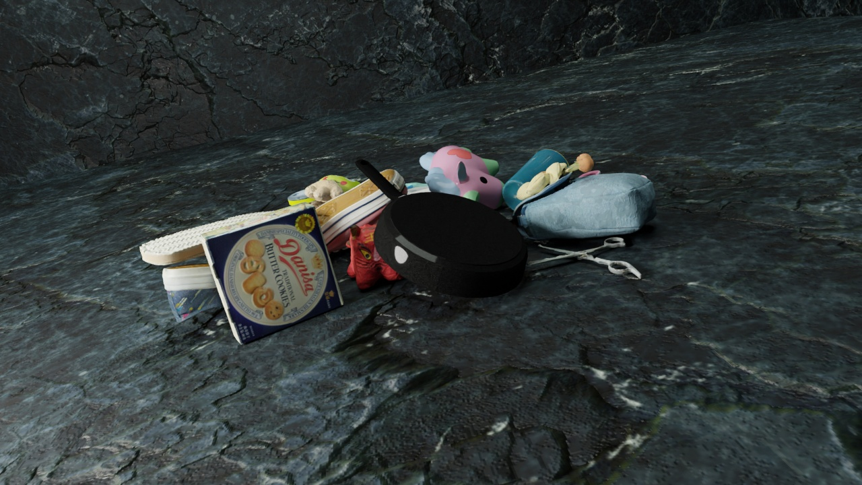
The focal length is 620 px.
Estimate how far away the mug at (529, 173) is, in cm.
107.1
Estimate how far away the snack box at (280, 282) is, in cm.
79.9
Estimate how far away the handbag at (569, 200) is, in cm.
87.3
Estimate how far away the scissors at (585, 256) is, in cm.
80.2
